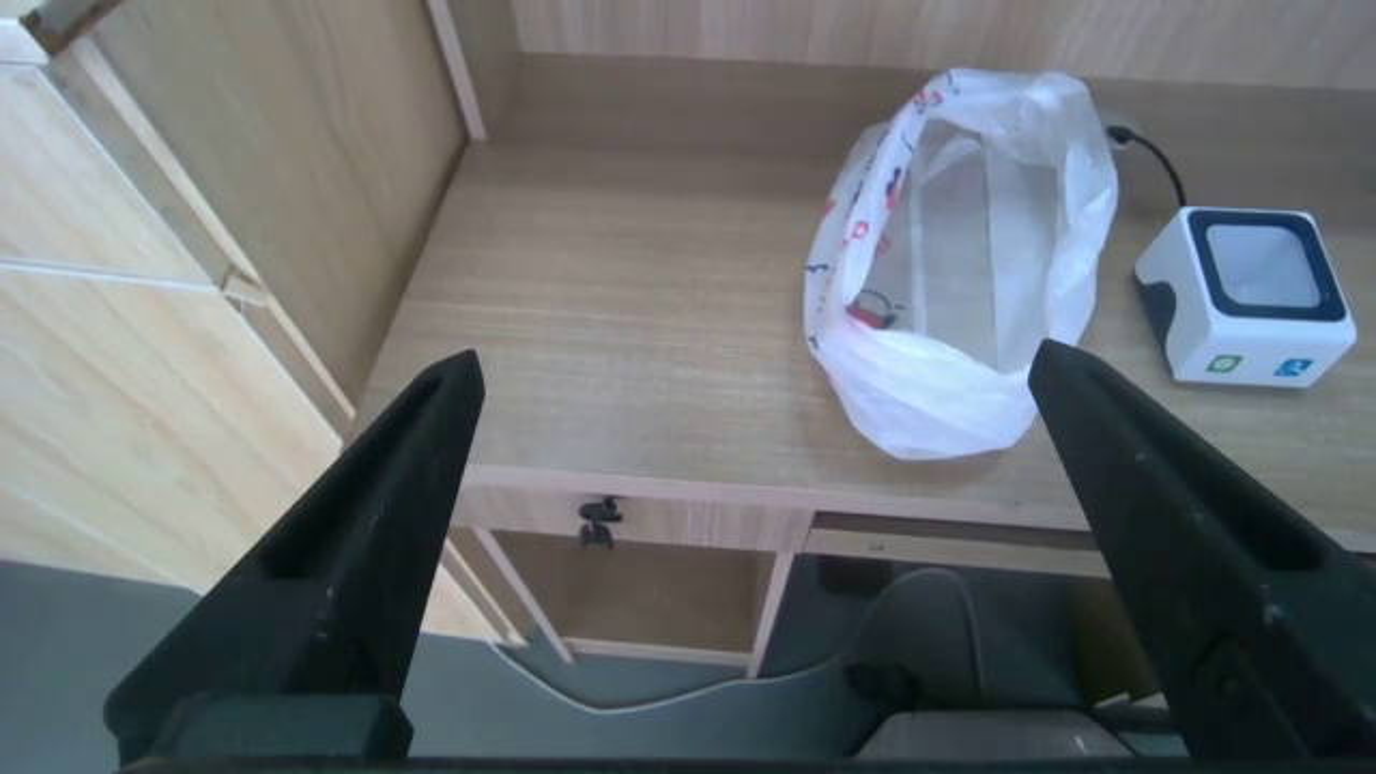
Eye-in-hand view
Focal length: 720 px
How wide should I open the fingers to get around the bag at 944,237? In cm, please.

Somewhere near 19.4 centimeters.

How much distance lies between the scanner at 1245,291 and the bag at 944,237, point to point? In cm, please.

Somewhere around 20.3 centimeters.

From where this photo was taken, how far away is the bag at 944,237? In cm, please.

57.9 centimeters, roughly.

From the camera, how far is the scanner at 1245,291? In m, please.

Estimated at 0.476 meters.

